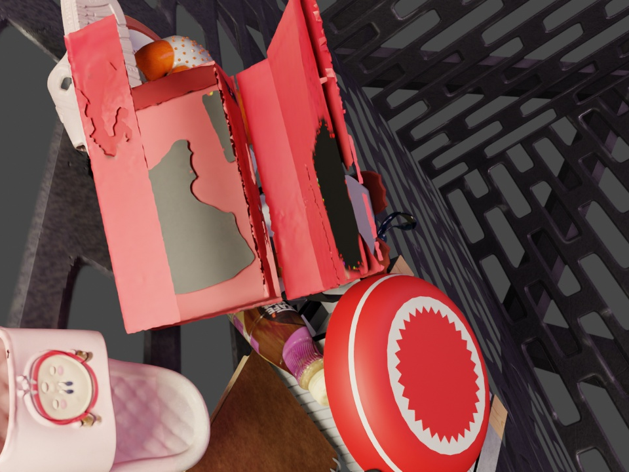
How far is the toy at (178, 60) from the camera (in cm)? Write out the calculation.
Endpoints: (135, 51), (246, 119)
Actual size ≈ 16.6 cm
Apparent size = √((246 − 135)² + (119 − 51)²) = 130 px
Focal length ≈ 600 px
Distance = focal length × actual size ÷ apparent size = 600 × 16.6 ÷ 130 = 76.6 cm
